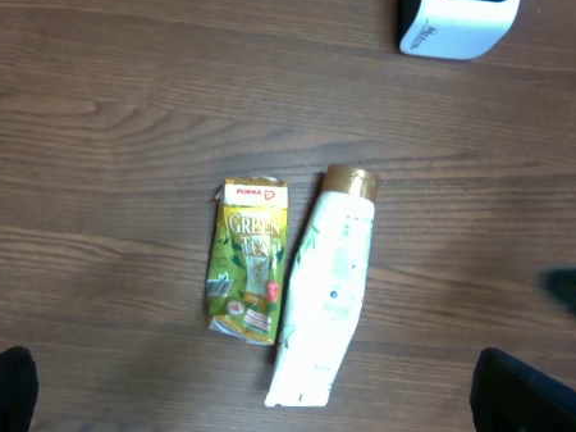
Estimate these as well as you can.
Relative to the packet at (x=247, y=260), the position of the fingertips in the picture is lower.
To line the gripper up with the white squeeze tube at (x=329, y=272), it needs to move 2.7 in right.
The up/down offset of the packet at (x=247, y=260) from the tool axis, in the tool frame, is 4.1 in down.
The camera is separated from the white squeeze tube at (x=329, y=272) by 13.8 in.
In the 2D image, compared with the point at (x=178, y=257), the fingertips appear lower.
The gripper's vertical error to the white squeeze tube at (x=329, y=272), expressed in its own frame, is 4.6 in down.
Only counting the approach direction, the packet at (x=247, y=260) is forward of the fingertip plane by 8.7 in.
